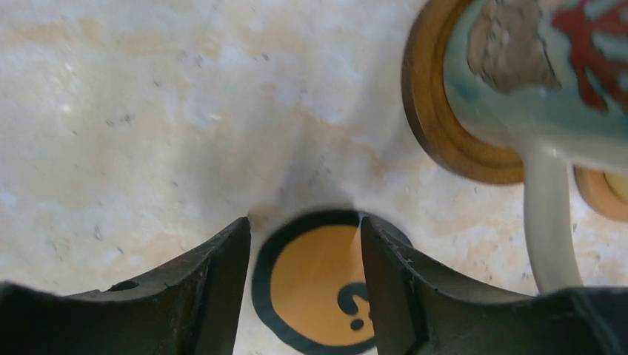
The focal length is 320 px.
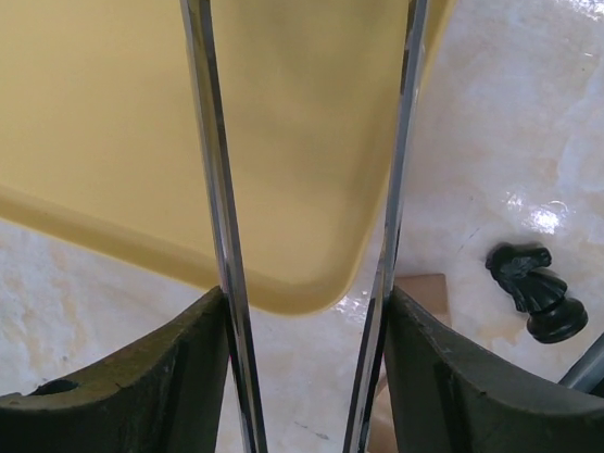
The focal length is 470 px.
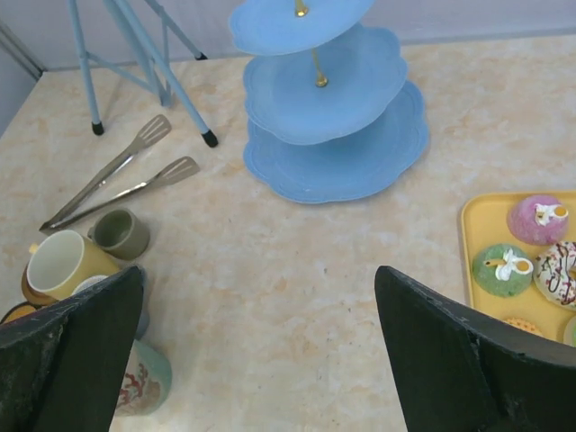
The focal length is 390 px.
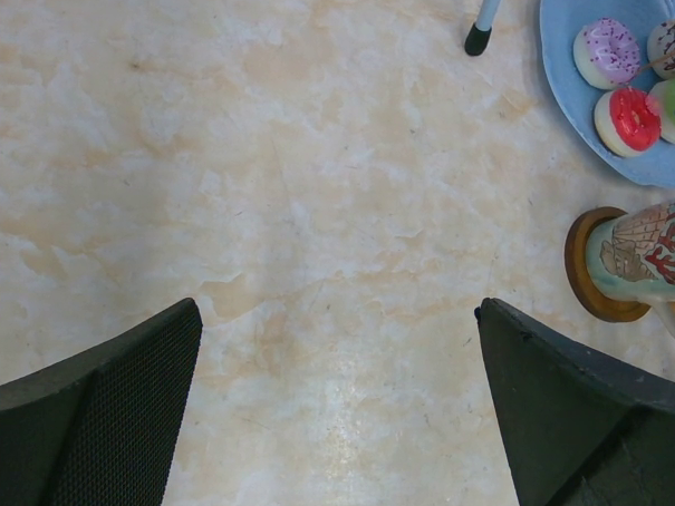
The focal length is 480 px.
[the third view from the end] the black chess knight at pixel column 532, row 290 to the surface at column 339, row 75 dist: 11.7 centimeters
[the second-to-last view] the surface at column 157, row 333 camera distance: 48.8 centimeters
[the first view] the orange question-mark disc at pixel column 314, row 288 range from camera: 16.2 centimeters
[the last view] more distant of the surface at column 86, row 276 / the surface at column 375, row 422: The surface at column 375, row 422
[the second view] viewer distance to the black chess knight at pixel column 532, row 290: 18.9 centimeters
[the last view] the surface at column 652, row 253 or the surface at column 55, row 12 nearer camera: The surface at column 55, row 12
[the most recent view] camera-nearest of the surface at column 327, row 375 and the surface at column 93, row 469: The surface at column 93, row 469
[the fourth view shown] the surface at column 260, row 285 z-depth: 33.2 centimeters
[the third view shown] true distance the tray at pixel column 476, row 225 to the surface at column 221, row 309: 32.2 centimeters
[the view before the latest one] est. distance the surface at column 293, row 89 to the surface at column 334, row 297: 26.3 centimeters
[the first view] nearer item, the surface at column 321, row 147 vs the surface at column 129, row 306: The surface at column 129, row 306
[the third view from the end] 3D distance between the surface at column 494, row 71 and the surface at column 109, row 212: 18.4 centimeters
